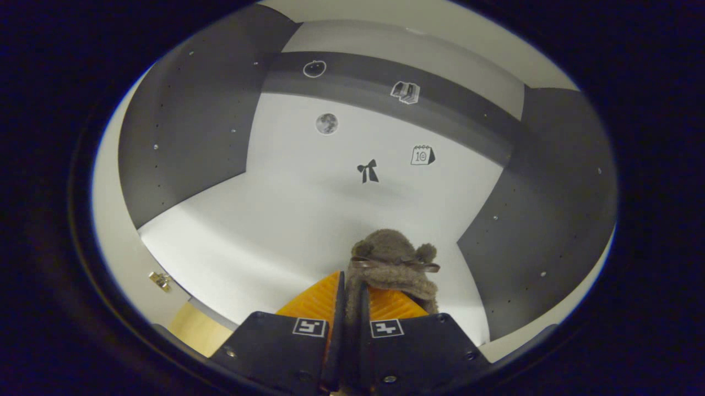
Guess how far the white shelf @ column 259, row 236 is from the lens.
8.1 in
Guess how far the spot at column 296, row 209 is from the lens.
11.5 in
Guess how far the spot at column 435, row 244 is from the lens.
12.8 in
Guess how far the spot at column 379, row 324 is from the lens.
2.5 in
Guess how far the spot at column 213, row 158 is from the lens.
8.6 in
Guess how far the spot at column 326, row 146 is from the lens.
11.3 in
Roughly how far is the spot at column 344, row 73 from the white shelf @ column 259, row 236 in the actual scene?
12.4 in
